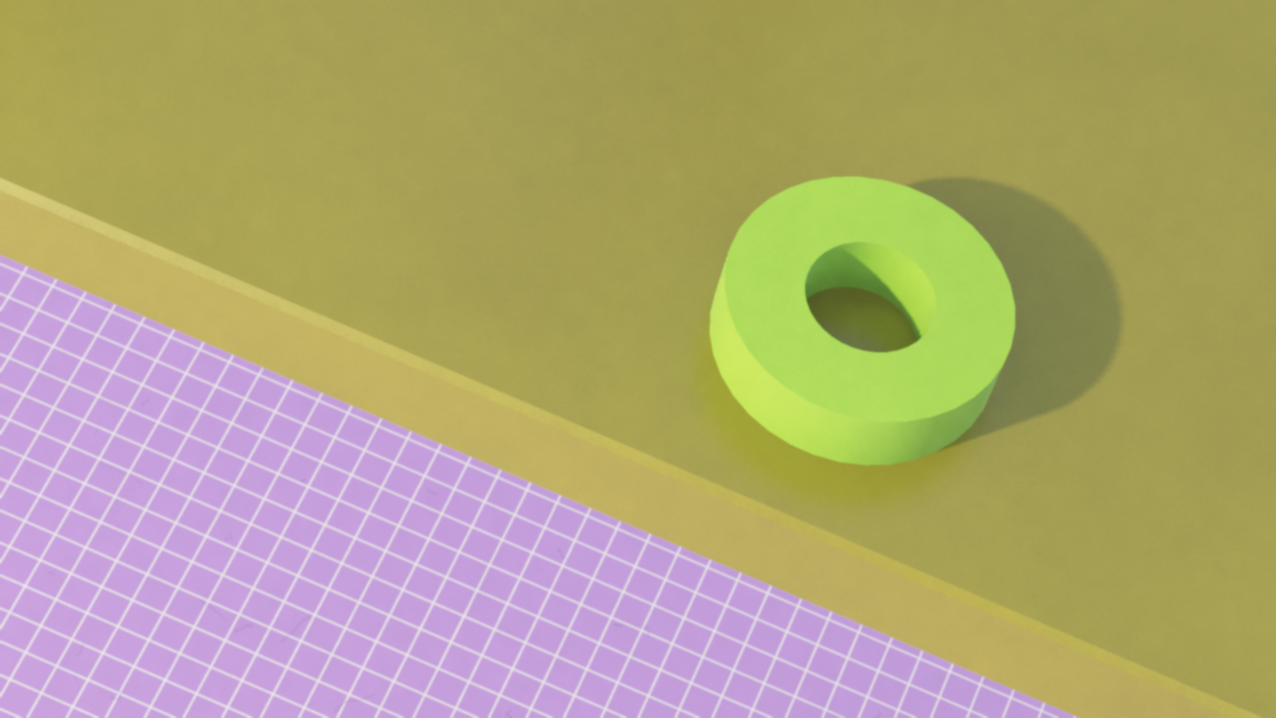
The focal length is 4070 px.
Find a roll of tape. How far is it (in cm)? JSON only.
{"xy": [837, 377], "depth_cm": 95.2}
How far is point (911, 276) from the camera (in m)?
0.979
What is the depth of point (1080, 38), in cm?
104.9
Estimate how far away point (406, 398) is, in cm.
97.0
